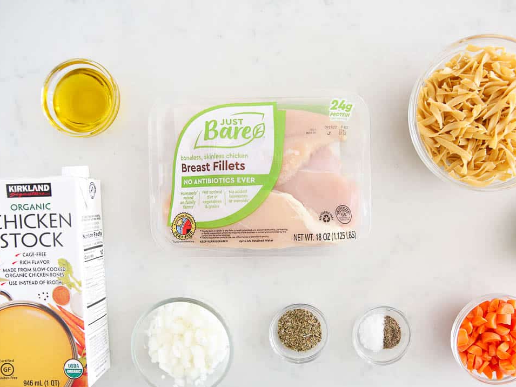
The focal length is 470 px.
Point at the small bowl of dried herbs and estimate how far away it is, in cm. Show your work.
Position in the image: (299, 333)
Edges: (280, 356), (317, 309)
Size in the image = √((317 - 280)² + (356 - 309)²) = 60 px
True size ≈ 6.0 cm
Depth = focal length · true size / size in the image = 470 · 6.0 / 60 = 47.0 cm
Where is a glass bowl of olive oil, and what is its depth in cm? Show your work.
Position in the image: (80, 98)
Edges: (55, 67), (106, 129)
Size in the image = √((106 - 55)² + (129 - 67)²) = 80 px
True size ≈ 8.2 cm
Depth = focal length · true size / size in the image = 470 · 8.2 / 80 = 48.2 cm
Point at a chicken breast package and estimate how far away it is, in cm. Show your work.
Position in the image: (260, 173)
Edges: (151, 179), (368, 166)
Size in the image = √((368 - 151)² + (179 - 166)²) = 217 px
True size ≈ 21.3 cm
Depth = focal length · true size / size in the image = 470 · 21.3 / 217 = 46.1 cm
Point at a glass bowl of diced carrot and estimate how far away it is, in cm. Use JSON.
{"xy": [497, 338], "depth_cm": 45.1}
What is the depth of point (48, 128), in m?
0.497
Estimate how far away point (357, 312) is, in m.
0.494
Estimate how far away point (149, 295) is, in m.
0.496
